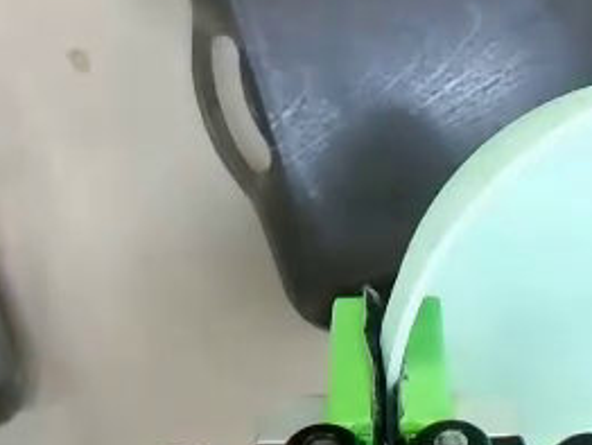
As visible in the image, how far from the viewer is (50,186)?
49.6 cm

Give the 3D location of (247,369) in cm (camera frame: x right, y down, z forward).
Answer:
(-3.2, 9.1, 50.7)

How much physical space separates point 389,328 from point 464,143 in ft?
1.176

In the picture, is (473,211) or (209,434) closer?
(473,211)

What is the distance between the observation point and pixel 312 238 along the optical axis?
0.490 m

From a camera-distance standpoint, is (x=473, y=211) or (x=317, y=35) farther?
(x=317, y=35)

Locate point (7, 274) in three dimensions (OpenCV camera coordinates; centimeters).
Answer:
(-18.5, 3.6, 50.5)

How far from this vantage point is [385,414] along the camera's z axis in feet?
0.422

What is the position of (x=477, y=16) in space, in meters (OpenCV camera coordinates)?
(0.107, -0.122, 0.468)

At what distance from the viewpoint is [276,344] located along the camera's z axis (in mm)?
504

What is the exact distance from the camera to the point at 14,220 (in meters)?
0.500

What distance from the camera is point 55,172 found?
1.625ft

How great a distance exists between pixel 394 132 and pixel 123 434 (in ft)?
0.851

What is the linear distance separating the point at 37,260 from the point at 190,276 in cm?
9.9

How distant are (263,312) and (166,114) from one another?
133 mm

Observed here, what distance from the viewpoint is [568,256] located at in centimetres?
16.0

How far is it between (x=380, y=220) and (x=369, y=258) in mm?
24

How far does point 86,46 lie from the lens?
1.589 ft

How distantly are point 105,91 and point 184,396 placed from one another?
0.193 meters

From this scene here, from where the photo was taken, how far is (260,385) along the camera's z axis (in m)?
0.508
